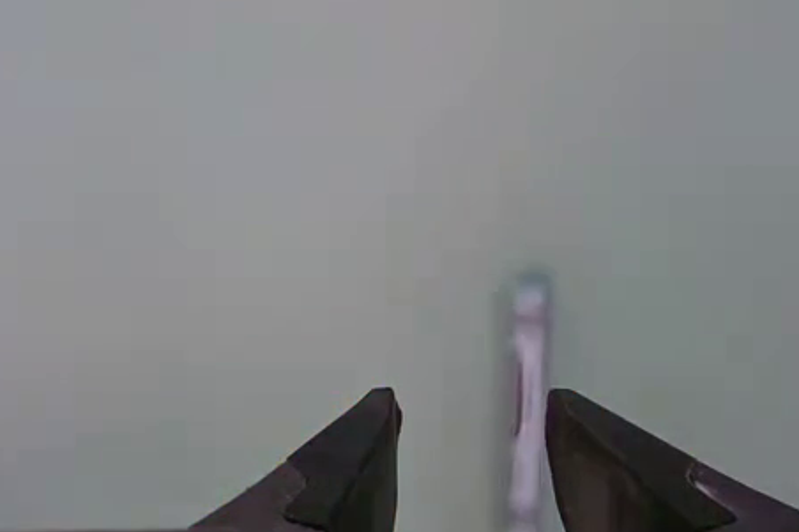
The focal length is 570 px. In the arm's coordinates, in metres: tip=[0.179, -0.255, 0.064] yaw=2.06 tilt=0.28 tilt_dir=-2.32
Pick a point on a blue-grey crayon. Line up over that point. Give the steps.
Blue-grey crayon: at (525, 419)
Where the gripper would land: (472, 358)
Gap right in the picture ≈ 0.017 m
Gap up in the picture ≈ -0.019 m
Picture right, in the arm's axes = (cos(yaw), sin(yaw)) = (cos(2.06), sin(2.06)) = (-0.470, 0.883)
Picture up, in the arm's axes = (-sin(yaw), cos(yaw)) = (-0.883, -0.470)
Move = gap right × picture right + gap up × picture up = 0.017 × (-0.470, 0.883) + (-0.019) × (-0.883, -0.470) = (0.009, 0.024) m
New position = tip + move = (0.179, -0.255) + (0.009, 0.024) = (0.188, -0.231) m
Length of the move = √(0.009² + 0.024²) = 0.026 m
Already lined up (within 0.02 m)? 0.026 ≥ 0.02, so no
